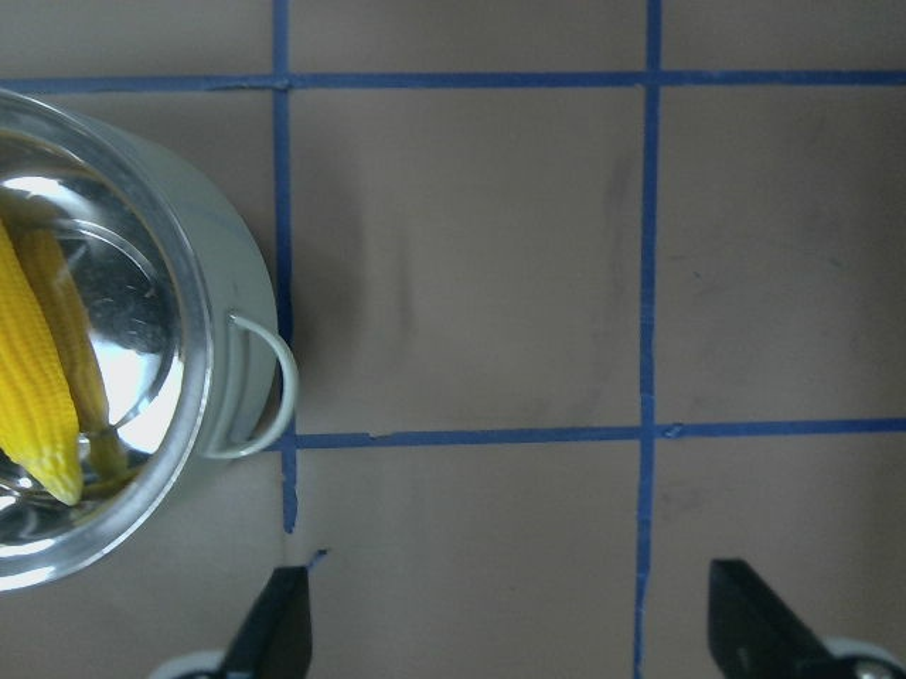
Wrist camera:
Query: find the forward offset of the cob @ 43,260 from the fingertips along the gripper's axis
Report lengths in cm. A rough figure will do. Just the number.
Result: 23
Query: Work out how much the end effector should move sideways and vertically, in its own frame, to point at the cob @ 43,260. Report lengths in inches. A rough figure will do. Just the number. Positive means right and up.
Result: (-10, 3)
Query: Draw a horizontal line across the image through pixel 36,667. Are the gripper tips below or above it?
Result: above
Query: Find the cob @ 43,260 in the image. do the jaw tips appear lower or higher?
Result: lower
